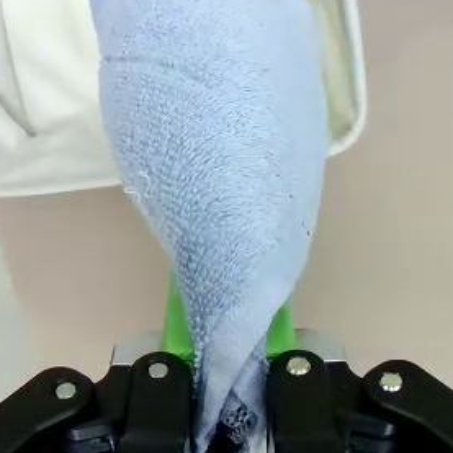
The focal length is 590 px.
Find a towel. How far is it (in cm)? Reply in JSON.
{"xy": [211, 130], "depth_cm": 13.8}
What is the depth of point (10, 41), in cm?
47.7
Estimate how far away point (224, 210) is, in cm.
13.3
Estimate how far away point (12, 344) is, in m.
1.59
